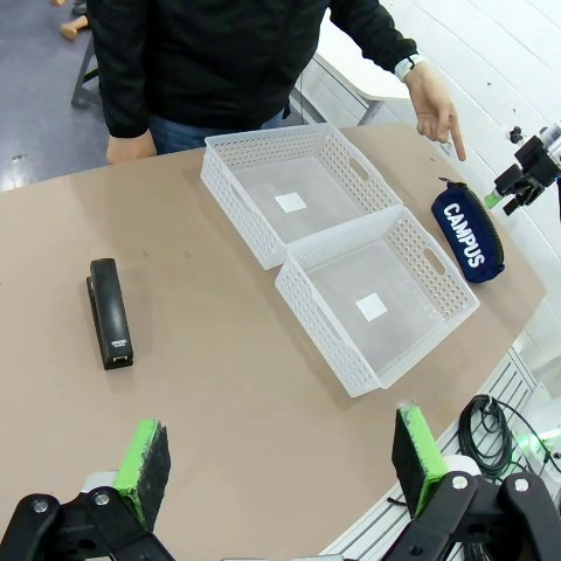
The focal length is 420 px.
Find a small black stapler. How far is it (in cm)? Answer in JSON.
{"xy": [103, 285], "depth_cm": 42.8}
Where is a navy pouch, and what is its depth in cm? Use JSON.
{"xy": [458, 210], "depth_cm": 76.2}
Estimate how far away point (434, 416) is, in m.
0.583
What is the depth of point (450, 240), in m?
0.795
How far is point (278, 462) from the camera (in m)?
0.459
